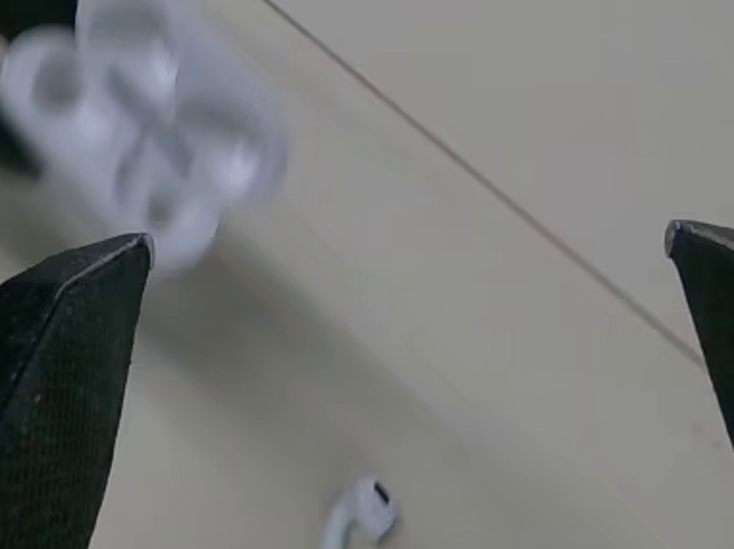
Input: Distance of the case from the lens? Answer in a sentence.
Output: The camera is 5.9 inches from the case.
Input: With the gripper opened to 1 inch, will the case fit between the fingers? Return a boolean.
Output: false
